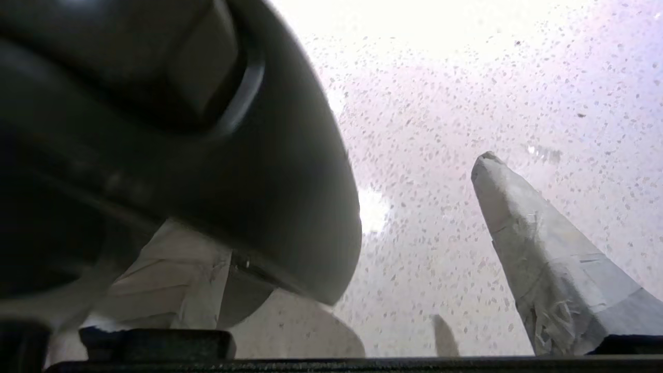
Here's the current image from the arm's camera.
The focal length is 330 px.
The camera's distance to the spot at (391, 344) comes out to 20.4cm.
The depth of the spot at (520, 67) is 27.2cm.
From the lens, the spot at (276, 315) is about 21.4cm away.
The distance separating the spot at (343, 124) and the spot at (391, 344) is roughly 16.5cm.
